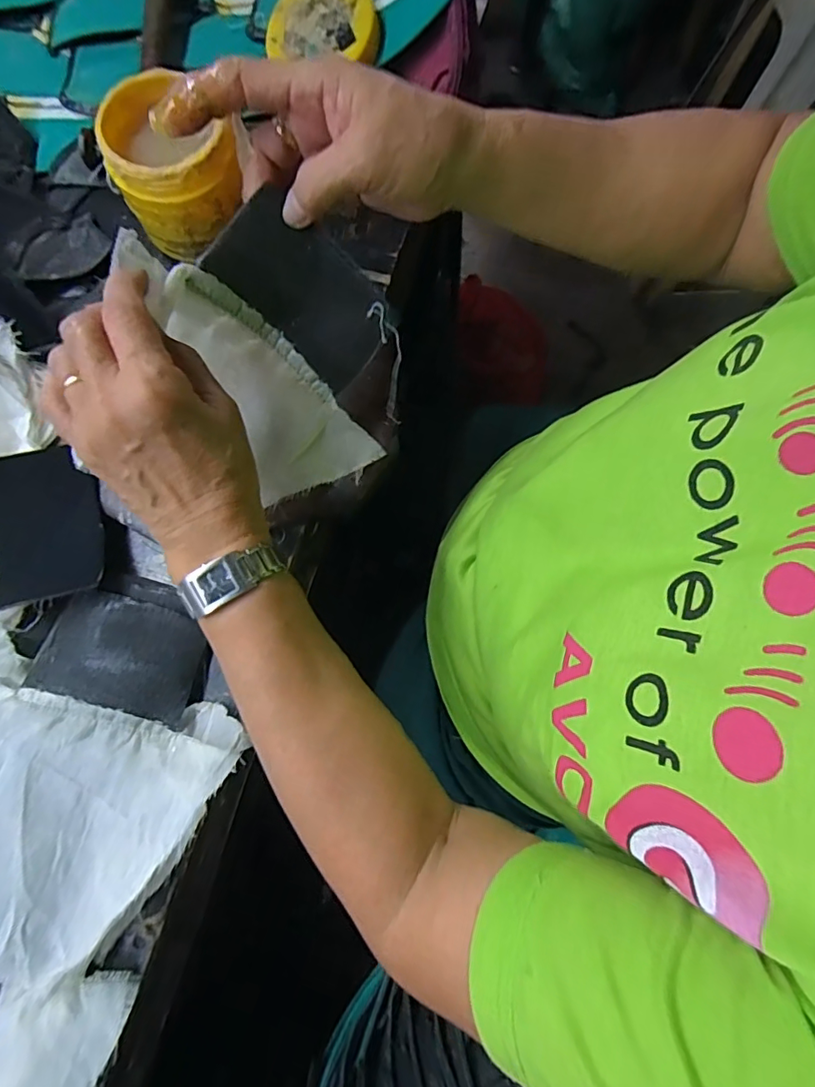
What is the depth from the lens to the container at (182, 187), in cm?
37.7
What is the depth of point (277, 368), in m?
0.30
